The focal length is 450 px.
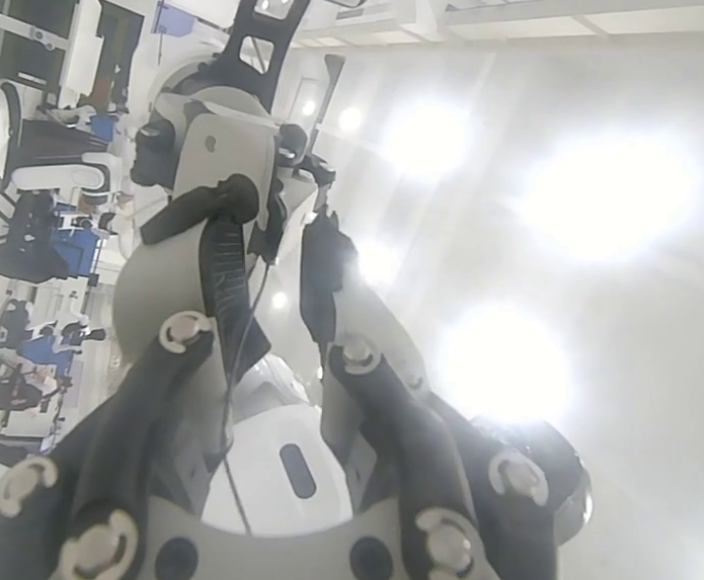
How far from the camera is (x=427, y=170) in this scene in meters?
8.151

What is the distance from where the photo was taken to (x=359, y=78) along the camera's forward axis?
8.806 m

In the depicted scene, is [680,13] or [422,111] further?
[422,111]

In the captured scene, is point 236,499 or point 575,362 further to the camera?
point 575,362

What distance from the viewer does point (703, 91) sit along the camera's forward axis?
5.738 meters

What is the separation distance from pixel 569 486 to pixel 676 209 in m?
6.510

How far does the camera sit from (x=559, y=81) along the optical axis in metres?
6.971

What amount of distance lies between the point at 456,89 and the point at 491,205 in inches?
88.22

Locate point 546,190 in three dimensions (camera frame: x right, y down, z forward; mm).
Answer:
(2767, -1538, 7059)

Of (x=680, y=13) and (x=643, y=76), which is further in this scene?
(x=643, y=76)

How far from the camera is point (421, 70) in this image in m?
8.162

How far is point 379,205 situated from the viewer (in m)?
8.574

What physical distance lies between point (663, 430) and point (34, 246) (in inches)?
277.87

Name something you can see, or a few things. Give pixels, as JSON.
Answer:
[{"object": "thin dark strand", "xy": [226, 425]}]

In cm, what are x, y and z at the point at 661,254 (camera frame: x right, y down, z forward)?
(365.4, -50.9, 612.4)

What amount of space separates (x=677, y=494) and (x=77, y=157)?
23.465 feet

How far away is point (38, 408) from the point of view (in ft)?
19.372

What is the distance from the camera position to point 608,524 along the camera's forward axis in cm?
666.6
